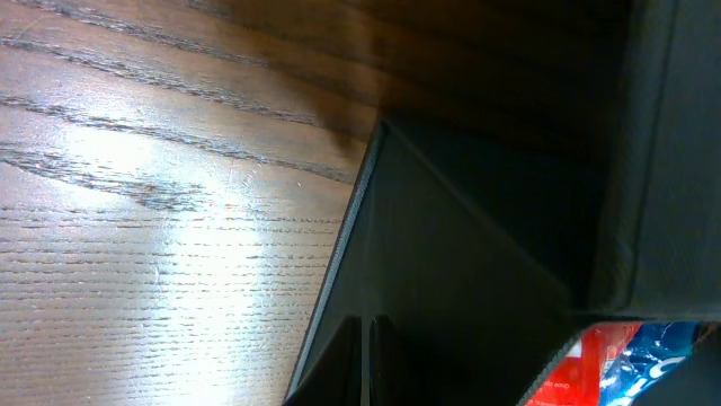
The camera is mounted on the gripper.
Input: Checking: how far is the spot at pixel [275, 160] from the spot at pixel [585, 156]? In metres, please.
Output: 0.119
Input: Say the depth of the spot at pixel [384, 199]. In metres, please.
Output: 0.114
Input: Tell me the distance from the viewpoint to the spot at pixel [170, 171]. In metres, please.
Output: 0.104
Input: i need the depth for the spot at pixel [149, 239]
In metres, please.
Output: 0.114
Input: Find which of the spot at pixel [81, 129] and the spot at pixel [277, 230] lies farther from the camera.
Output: spot at pixel [277, 230]
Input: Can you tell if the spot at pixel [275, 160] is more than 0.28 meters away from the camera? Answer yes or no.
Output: No
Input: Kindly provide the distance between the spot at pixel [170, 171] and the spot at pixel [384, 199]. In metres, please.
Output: 0.063
